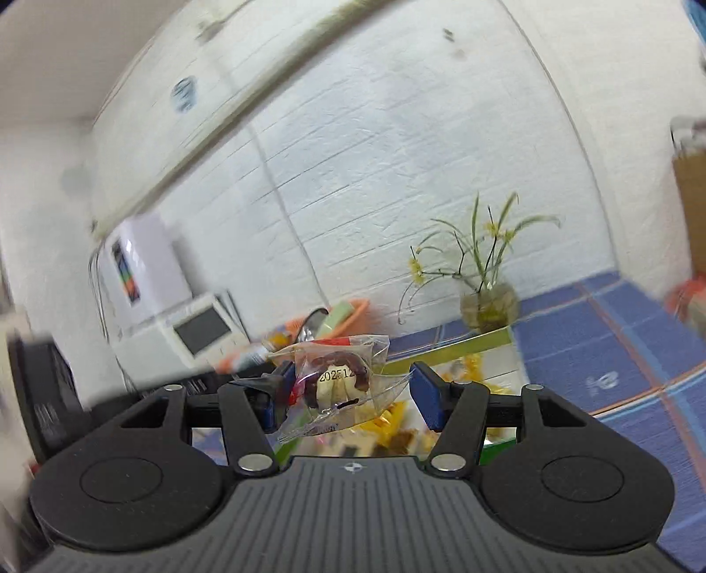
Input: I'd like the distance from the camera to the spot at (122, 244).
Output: ~0.726 meters.
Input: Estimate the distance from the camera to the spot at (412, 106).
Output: ~0.590 meters.
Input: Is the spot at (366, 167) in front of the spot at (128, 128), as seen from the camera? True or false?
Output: True.
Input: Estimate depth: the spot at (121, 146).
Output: ~0.927 meters.
